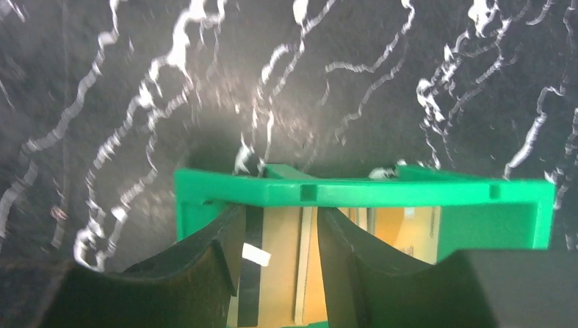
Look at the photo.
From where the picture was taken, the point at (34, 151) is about 170 mm away.
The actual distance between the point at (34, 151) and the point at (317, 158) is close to 162 mm.
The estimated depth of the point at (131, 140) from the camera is 181 mm.
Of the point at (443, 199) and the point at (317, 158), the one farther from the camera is the point at (317, 158).
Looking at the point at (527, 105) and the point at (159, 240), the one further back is the point at (527, 105).
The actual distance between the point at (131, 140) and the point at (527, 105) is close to 278 mm.
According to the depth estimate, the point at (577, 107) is 251 mm from the camera.
